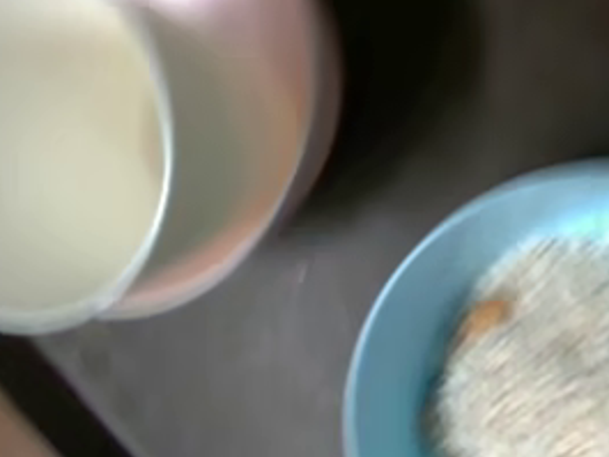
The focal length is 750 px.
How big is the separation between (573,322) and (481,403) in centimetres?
3.6

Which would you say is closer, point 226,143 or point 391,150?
point 226,143

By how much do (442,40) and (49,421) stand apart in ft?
0.602

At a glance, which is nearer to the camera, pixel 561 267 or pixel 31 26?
pixel 31 26

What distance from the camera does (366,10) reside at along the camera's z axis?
213 millimetres

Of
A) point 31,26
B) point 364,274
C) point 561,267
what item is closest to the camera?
point 31,26

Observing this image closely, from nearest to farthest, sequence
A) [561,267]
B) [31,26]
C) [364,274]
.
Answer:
[31,26], [561,267], [364,274]

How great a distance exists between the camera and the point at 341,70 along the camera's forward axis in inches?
8.52

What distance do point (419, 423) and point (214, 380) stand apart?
0.069 metres

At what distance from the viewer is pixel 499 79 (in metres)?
0.199

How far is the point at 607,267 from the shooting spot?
0.623 ft

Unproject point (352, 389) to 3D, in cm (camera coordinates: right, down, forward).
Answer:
(1.3, 4.3, 20.0)

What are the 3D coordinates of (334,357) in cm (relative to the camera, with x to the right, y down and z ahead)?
(1.0, 3.9, 22.6)

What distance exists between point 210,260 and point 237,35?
0.052 meters

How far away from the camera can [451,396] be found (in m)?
0.211

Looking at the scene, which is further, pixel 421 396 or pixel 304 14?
pixel 421 396

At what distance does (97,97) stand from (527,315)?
4.76 inches

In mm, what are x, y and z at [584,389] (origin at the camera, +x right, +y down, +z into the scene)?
(77, 44, 195)

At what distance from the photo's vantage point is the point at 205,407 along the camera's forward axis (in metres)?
0.246

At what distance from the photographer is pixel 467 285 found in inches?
8.03

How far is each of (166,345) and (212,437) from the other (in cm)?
3.3

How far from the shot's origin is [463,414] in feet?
0.689

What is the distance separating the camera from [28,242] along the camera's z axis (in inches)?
6.26
